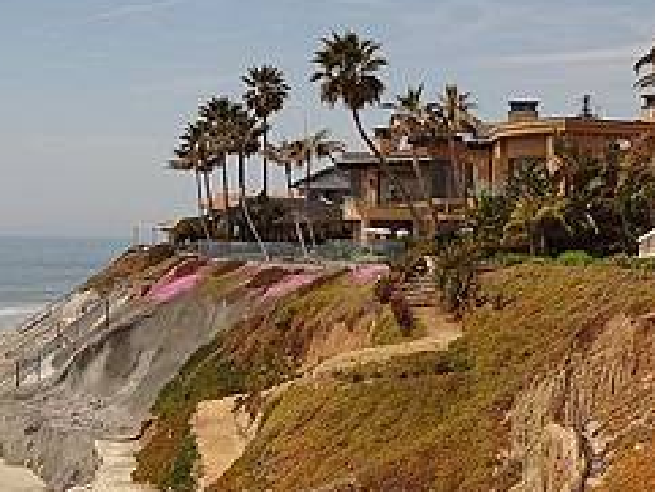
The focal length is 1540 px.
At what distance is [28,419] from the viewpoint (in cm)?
6281

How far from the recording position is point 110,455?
54.6 meters

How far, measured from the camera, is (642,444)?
29598mm

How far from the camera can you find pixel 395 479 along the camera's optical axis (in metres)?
36.8

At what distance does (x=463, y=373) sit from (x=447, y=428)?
3.64 m

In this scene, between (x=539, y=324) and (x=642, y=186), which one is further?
(x=642, y=186)

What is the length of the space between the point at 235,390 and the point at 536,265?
40.0 ft

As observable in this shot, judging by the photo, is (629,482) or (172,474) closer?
(629,482)

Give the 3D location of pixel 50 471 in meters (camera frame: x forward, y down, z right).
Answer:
(56.64, 8.37, -10.27)

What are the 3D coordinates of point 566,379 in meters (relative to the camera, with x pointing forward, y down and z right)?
(37.48, 3.18, 5.69)

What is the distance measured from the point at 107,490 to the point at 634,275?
57.3ft

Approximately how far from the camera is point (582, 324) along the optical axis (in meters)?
40.3

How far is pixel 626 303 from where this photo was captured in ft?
131

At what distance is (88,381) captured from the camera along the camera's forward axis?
228 feet

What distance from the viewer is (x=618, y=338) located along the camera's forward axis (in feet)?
123

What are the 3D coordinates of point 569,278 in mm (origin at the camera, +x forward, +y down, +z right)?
(46727, 965, 7191)

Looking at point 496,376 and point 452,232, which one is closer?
point 496,376

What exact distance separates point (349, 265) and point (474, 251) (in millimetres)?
10560

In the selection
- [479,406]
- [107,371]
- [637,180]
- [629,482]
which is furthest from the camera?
[107,371]

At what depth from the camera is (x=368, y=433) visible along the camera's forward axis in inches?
1594

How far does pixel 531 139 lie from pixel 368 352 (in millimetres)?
28640

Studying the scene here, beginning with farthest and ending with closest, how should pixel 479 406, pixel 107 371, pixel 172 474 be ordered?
1. pixel 107 371
2. pixel 172 474
3. pixel 479 406

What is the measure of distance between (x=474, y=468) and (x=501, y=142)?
40.9m
